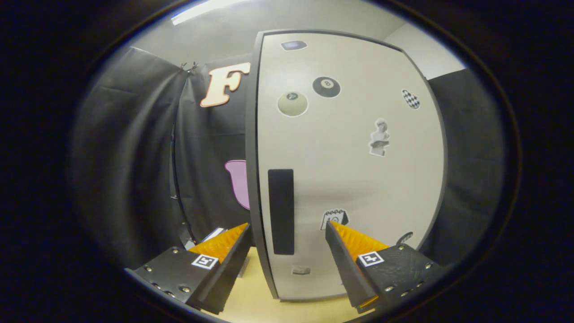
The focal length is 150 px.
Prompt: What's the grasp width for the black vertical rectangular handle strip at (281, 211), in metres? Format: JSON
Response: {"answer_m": 0.033}

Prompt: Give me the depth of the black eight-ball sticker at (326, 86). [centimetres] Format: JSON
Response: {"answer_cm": 18.1}

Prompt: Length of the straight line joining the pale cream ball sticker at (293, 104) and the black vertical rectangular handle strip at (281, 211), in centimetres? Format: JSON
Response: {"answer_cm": 16.9}

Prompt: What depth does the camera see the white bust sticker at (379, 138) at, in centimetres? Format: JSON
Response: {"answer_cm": 18.1}

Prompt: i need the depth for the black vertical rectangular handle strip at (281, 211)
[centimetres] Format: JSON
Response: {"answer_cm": 19.1}

